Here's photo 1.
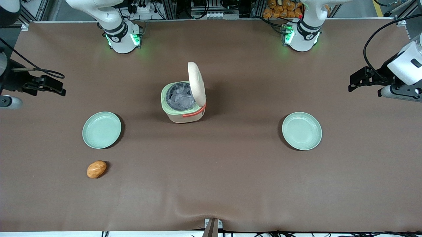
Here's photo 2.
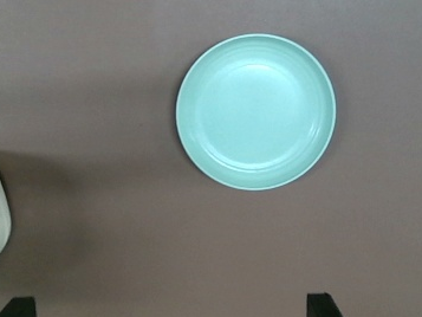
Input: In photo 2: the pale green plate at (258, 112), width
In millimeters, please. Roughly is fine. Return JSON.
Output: {"estimate_mm": 201}
